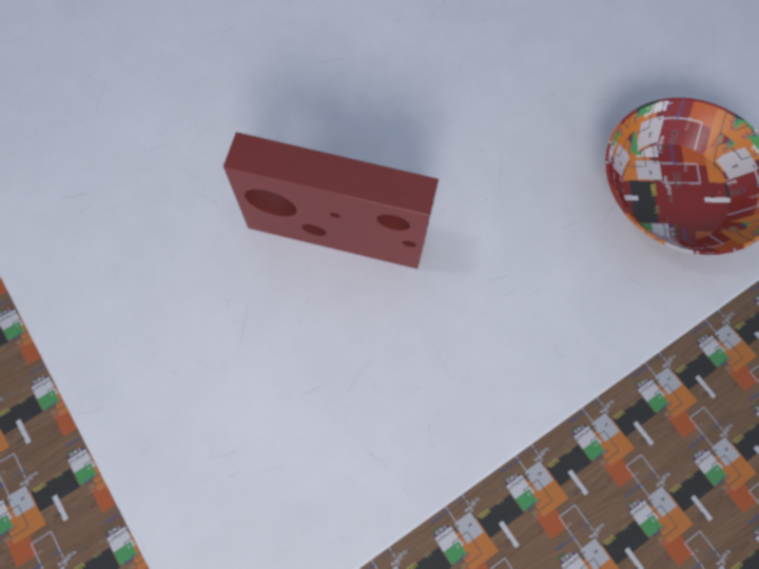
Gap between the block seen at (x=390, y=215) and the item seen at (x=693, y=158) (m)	0.143 meters
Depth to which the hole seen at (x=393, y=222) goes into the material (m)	0.010 meters
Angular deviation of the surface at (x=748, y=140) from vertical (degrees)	34 deg
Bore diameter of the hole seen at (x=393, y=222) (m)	0.024 meters
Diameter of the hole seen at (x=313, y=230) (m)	0.019 meters
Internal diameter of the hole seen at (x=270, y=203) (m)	0.039 meters
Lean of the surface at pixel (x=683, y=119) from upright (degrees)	37 deg
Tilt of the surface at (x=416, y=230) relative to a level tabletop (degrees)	90 deg
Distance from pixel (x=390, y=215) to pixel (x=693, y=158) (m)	0.278 meters
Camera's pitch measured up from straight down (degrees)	19 deg
